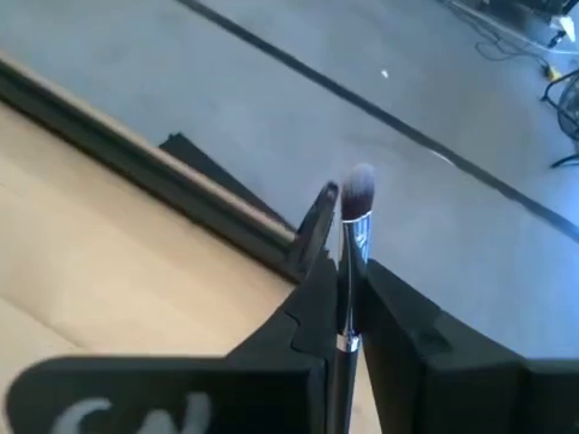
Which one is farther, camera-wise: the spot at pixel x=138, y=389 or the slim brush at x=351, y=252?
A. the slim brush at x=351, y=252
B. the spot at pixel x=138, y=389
A.
